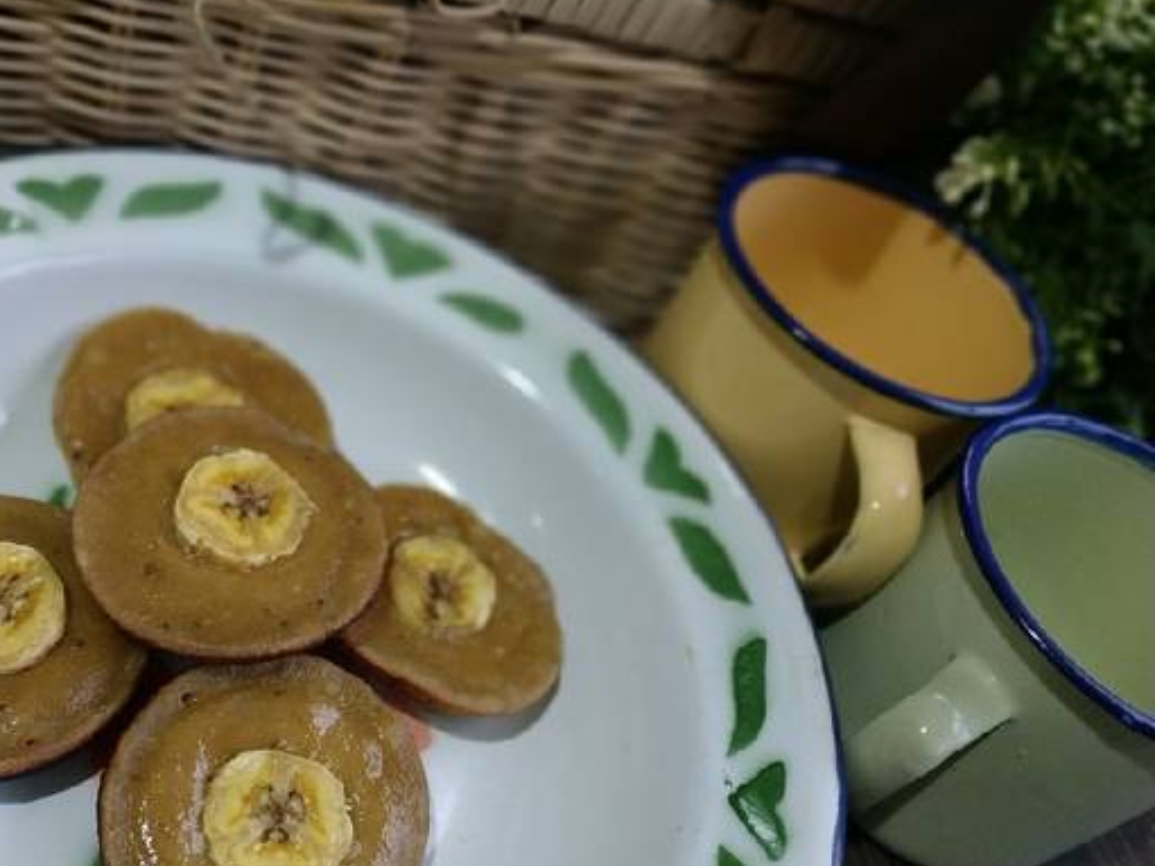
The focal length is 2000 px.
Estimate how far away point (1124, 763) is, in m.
0.394
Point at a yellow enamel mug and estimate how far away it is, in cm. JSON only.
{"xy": [846, 356], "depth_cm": 45.4}
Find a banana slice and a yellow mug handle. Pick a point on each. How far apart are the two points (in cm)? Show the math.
Banana slice: at (276, 826), depth ≈ 38.7 cm
Yellow mug handle: at (871, 518), depth ≈ 42.5 cm
Offset across the image ≈ 13.7 cm
Depth offset = 42.5 − 38.7 = 3.8 cm
Total distance = √(offset across the image² + depth offset²) = √(13.7² + 3.8²) = 14.2 cm
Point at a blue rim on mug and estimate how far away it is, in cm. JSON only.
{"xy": [837, 356], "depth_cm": 43.9}
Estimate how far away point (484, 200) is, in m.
0.500
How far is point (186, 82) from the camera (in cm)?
45.5
